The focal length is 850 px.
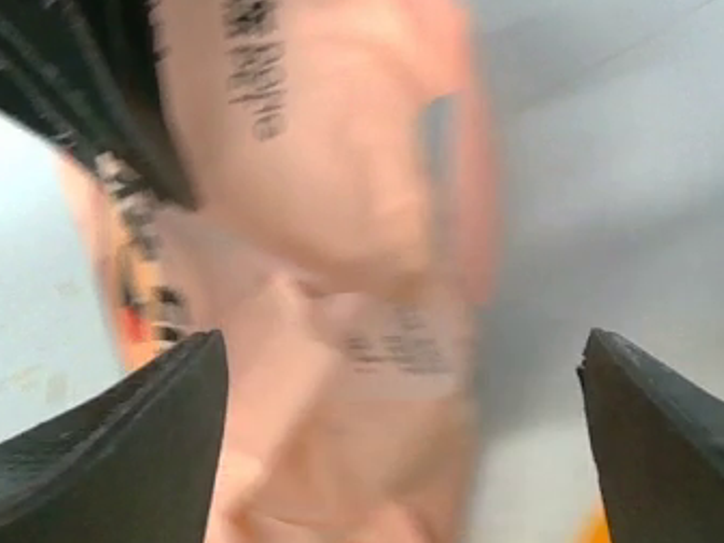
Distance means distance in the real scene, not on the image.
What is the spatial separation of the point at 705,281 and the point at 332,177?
0.149 metres

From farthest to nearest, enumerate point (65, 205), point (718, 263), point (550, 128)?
point (65, 205)
point (550, 128)
point (718, 263)

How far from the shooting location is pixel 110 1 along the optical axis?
22.0 centimetres

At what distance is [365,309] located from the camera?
0.808 feet

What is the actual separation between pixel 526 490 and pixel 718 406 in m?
0.218

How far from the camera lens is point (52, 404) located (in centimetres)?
39.7

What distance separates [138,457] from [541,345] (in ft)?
0.785

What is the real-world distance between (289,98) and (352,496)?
117 millimetres

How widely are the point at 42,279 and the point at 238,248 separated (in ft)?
0.770

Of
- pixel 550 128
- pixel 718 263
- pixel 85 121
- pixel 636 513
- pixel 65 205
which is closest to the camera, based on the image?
pixel 636 513

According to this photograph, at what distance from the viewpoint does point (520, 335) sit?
33.0 centimetres

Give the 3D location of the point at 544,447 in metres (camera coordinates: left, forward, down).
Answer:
(-0.068, 0.315, 0.065)

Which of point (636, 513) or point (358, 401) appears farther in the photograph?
point (358, 401)

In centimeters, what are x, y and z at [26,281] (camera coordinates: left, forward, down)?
(17.0, 43.5, 0.4)

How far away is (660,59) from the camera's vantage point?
33.5 centimetres

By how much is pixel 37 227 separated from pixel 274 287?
0.865 ft

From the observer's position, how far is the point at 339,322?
23.3cm

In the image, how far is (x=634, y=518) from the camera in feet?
0.389

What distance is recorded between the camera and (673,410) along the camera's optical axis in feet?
0.339

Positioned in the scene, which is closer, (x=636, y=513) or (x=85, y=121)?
(x=636, y=513)

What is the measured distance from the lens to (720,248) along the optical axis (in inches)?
12.12

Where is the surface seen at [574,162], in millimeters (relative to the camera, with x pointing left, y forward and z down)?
(-85, 338, -45)

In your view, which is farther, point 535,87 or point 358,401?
point 535,87
